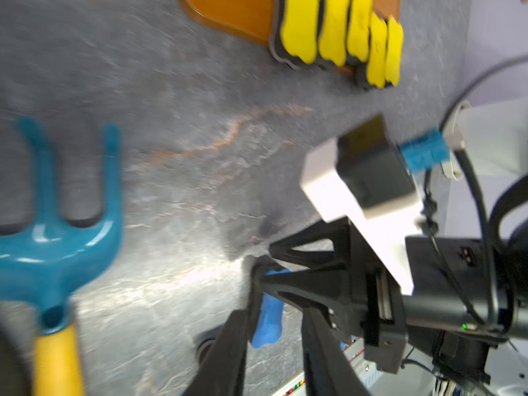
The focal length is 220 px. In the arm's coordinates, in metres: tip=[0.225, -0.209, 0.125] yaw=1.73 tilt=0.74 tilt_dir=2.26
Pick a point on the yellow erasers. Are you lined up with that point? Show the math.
Yellow erasers: at (297, 30)
Spot straight below the gripper: (188, 249)
Offset right in the image ≈ 0.086 m
Offset up in the image ≈ 0.165 m
Image right, in the arm's axes = (cos(yaw), sin(yaw)) = (cos(1.73), sin(1.73)) = (-0.159, 0.987)
Image up, in the arm's axes = (-sin(yaw), cos(yaw)) = (-0.987, -0.159)
Move = offset right × image right + offset up × image up = 0.086 × (-0.159, 0.987) + 0.165 × (-0.987, -0.159) = (-0.177, 0.059) m
New position = tip + move = (0.225, -0.209) + (-0.177, 0.059) = (0.048, -0.150) m
Length of the move = √((-0.177)² + 0.059²) = 0.187 m
Lined up (within 0.02 m)? 0.187 ≥ 0.02, so no
